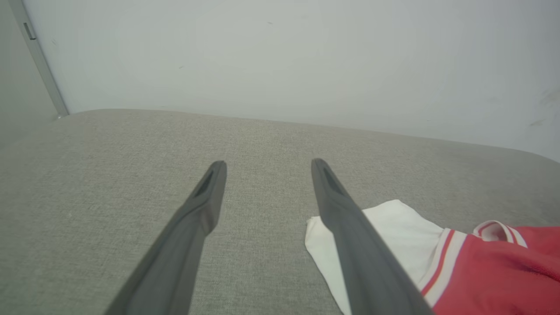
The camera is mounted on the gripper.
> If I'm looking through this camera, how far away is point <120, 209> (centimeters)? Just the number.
20.6
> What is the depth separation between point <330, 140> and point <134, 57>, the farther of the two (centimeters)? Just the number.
13.6
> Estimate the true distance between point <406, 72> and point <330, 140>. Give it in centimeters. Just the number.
33.7
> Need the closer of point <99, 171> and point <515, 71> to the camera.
point <99, 171>
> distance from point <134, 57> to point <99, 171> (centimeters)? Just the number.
38.9
